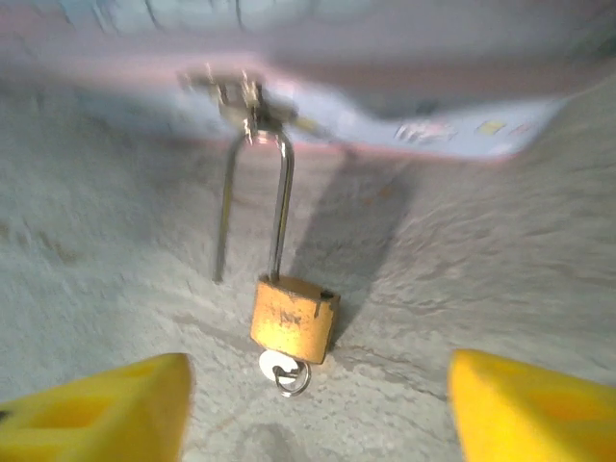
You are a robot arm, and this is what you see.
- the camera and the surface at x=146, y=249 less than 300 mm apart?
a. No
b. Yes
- b
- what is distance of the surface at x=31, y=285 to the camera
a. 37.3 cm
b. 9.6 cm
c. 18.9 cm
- c
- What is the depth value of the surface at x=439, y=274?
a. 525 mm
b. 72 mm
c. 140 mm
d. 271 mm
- c
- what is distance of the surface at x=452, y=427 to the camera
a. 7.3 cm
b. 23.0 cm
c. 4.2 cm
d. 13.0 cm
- d
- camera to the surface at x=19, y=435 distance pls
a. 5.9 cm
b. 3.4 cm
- a
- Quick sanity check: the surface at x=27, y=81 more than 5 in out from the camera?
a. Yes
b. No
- a
